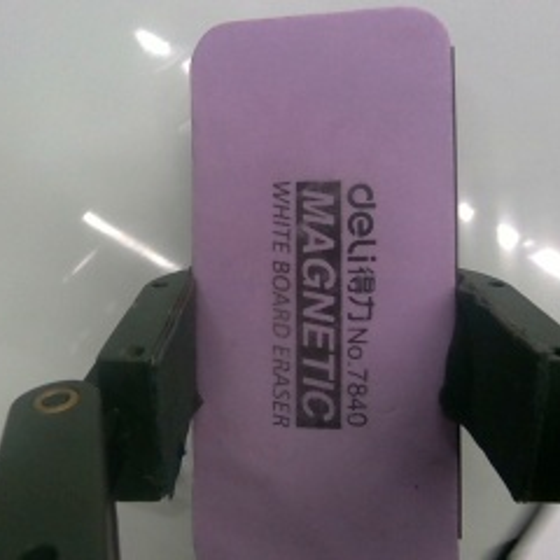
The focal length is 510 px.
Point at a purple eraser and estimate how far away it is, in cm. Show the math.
Position in the image: (323, 250)
Edge pixels: (198, 285), (454, 284)
Size in the image = sqrt((454 - 198)**2 + (285 - 284)**2) = 256 px
Physical size ~ 4.9 cm
Depth = focal length * physical size / size in the image = 510 * 4.9 / 256 = 9.8 cm
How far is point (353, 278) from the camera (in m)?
0.097
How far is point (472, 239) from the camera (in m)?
0.175
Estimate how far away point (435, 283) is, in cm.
9.4
